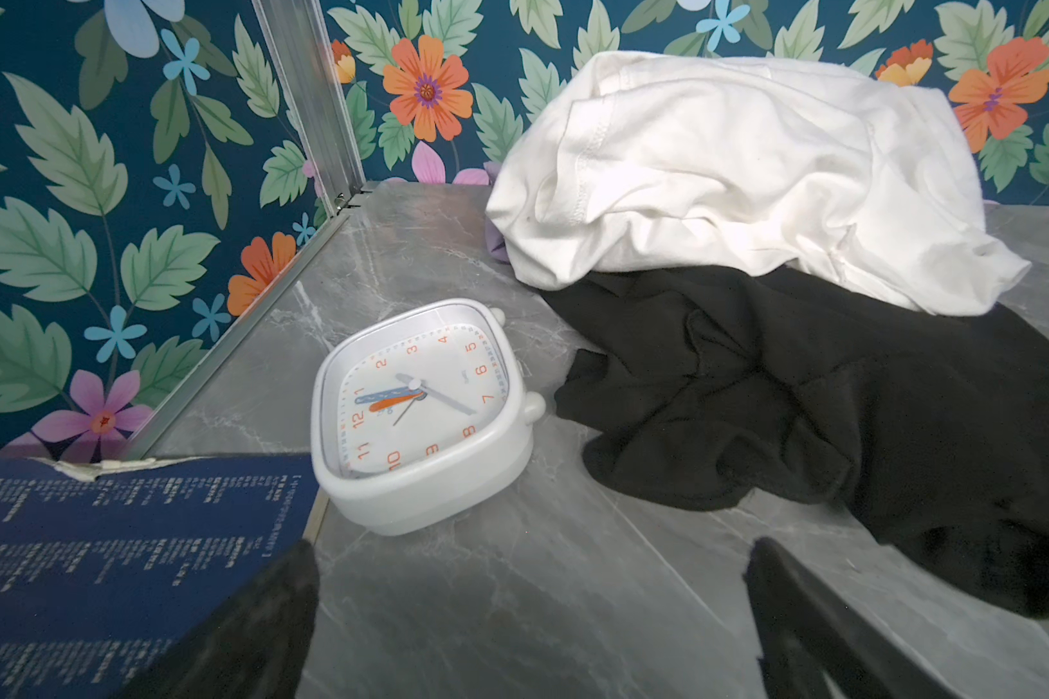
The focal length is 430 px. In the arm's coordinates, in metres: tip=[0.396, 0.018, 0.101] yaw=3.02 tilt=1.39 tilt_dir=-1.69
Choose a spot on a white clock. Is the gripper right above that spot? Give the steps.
White clock: at (418, 409)
Spot straight below the gripper: (540, 695)
Offset right in the image ~ -0.053 m
Offset up in the image ~ 0.085 m
Image right, in the arm's axes = (cos(yaw), sin(yaw)) = (cos(3.02), sin(3.02)) = (-0.993, 0.121)
Image up, in the arm's axes = (-sin(yaw), cos(yaw)) = (-0.121, -0.993)
Move = offset right * image right + offset up * image up = -0.053 * (-0.993, 0.121) + 0.085 * (-0.121, -0.993) = (0.042, -0.091) m
New position = tip + move = (0.396, 0.018) + (0.042, -0.091) = (0.438, -0.073) m
Distance to move = sqrt(0.042**2 + (-0.091)**2) = 0.100 m
Lined up (within 0.02 m)? 0.100 >= 0.02, so no
